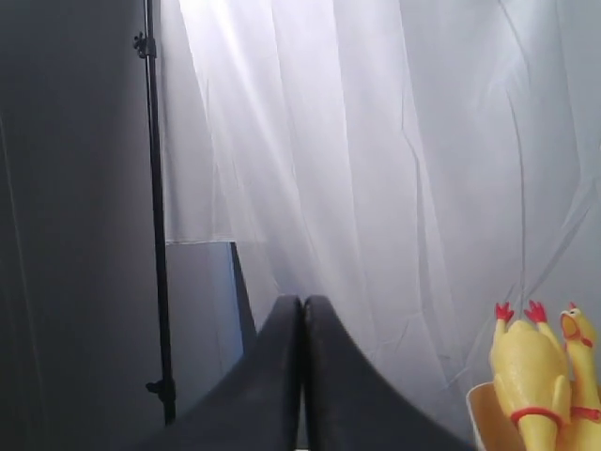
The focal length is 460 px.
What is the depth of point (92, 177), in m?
1.126
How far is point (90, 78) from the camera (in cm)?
106.9
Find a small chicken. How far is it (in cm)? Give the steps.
Pixel: (529, 362)
Edges: (494, 381), (567, 370)
Size in the image = sqrt((567 - 494)**2 + (381 - 370)**2) = 74 px
True size ~ 8.4 cm
Distance from the camera = focal length * true size / size in the image = 460 * 8.4 / 74 = 52.2 cm
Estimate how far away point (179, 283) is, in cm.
116.4
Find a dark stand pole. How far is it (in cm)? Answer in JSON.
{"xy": [145, 42], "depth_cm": 92.5}
